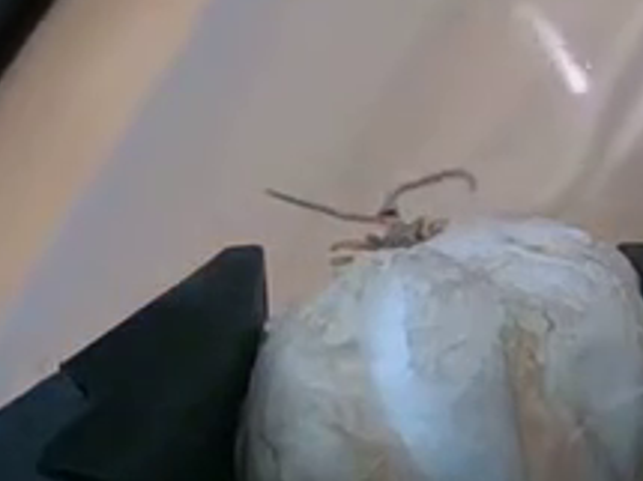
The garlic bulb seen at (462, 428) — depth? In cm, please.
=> It's about 7.9 centimetres away.
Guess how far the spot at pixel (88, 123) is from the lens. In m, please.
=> It's about 0.253 metres away.
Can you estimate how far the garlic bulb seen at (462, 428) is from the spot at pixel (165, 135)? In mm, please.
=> I get 180 millimetres.
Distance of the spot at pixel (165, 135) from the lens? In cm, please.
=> Its depth is about 24.6 centimetres.
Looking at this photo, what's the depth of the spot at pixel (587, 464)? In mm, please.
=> Close to 81 millimetres.
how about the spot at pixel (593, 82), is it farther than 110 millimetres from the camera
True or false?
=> true
